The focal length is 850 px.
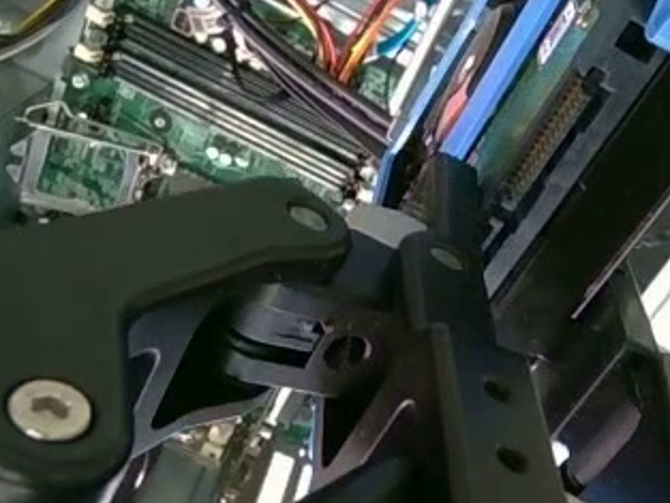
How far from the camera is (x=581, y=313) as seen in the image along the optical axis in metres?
0.141

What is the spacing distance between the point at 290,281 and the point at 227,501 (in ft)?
1.329

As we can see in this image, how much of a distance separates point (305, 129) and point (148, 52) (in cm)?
8.4

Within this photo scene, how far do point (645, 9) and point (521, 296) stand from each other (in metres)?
0.050

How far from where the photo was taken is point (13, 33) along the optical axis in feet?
1.426

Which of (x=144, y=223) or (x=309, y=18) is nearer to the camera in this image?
(x=144, y=223)

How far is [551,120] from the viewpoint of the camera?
0.446 ft

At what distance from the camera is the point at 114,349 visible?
0.078 meters

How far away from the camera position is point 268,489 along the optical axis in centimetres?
50.7

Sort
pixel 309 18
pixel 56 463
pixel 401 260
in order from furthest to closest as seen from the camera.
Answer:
1. pixel 309 18
2. pixel 401 260
3. pixel 56 463

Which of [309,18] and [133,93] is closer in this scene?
[309,18]

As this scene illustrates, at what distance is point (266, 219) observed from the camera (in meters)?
0.107

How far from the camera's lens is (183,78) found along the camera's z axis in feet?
1.437

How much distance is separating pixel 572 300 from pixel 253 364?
0.058 m

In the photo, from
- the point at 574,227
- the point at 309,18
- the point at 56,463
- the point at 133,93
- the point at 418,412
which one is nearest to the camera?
the point at 56,463

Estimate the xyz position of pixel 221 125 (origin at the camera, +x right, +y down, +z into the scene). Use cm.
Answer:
(-5.6, -6.3, 44.4)

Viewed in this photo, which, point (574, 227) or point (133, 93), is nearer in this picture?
point (574, 227)

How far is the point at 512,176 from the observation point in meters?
0.141

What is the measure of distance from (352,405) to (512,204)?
0.046 meters

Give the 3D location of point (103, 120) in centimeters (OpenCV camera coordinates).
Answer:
(-11.7, -6.6, 45.7)

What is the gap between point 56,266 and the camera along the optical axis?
3.38 inches

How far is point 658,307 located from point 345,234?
404mm

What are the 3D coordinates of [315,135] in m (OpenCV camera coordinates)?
(-0.009, -0.058, 0.437)
